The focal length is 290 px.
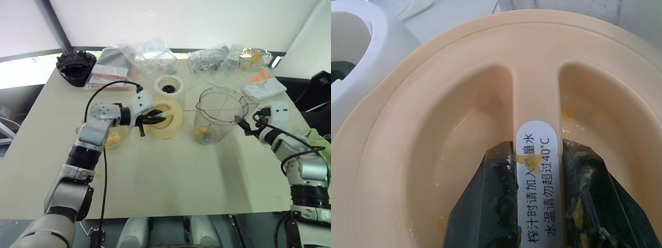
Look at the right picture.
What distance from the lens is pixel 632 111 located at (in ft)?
0.340

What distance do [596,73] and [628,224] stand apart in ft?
0.207

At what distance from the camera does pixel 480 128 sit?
0.382 ft

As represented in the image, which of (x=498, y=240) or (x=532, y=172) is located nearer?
(x=498, y=240)

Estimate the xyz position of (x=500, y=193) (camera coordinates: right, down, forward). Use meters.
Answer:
(0.001, 0.017, 0.070)

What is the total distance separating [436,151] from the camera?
0.373 feet

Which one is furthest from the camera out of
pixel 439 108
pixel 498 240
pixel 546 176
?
pixel 439 108

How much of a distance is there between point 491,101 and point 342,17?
10.6 cm

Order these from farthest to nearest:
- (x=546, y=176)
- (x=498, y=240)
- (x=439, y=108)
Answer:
(x=439, y=108), (x=546, y=176), (x=498, y=240)

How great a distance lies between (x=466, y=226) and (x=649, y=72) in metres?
0.089

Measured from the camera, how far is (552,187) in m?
0.082

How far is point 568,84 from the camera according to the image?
0.370ft

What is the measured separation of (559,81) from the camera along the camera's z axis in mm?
105

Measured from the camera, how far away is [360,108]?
112 mm

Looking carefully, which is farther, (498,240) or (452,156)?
(452,156)

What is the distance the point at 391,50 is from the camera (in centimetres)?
13.0

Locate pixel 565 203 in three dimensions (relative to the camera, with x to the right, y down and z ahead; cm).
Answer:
(1.9, 2.2, 7.9)

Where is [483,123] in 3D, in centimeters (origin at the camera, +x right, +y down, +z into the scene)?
(-0.5, 0.0, 11.6)

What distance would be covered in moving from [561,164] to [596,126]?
1.45 inches

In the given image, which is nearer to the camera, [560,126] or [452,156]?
[560,126]

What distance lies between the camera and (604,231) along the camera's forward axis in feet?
0.195

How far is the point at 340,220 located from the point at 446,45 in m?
0.076

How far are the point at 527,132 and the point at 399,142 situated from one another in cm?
4.5
